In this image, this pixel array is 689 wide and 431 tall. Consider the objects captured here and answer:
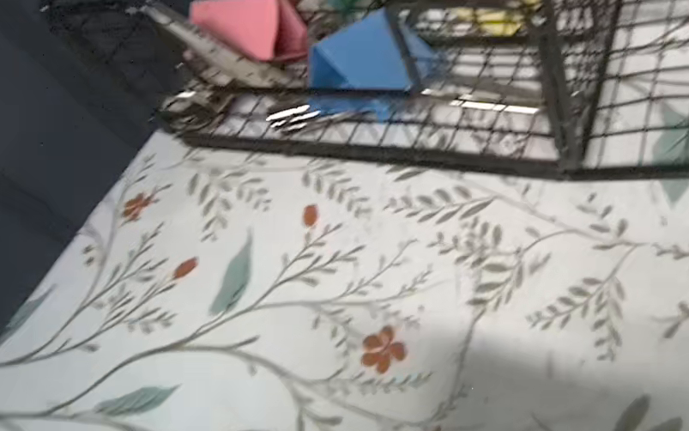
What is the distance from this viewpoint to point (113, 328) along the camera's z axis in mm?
246

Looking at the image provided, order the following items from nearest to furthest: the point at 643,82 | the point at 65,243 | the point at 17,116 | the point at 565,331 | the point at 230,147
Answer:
the point at 565,331, the point at 643,82, the point at 230,147, the point at 17,116, the point at 65,243

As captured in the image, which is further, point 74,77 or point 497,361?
point 74,77

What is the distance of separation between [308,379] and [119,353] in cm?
7.8

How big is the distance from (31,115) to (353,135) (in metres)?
0.16

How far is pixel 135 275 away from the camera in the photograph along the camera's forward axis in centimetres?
25.7

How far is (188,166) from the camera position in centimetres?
28.0

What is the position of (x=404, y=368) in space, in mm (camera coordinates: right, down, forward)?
(20, 44, 181)

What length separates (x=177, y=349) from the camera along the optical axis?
0.745 feet

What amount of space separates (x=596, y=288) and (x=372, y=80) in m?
0.10

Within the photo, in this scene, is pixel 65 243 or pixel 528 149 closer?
pixel 528 149

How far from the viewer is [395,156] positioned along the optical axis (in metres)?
0.22

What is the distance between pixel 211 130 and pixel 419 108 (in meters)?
0.10

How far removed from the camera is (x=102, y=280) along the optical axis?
0.26 m

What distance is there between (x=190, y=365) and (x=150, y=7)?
0.12 m

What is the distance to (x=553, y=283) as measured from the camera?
6.73 inches

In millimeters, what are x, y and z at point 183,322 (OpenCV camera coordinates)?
(-53, 35, 233)

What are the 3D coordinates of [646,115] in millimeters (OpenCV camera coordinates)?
(105, -33, 183)

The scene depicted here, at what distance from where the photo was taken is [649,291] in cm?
15.5

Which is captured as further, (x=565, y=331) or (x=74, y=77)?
(x=74, y=77)

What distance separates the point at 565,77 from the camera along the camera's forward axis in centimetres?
14.8

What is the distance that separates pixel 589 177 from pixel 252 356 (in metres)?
0.12

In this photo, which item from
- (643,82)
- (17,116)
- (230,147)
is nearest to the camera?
(643,82)
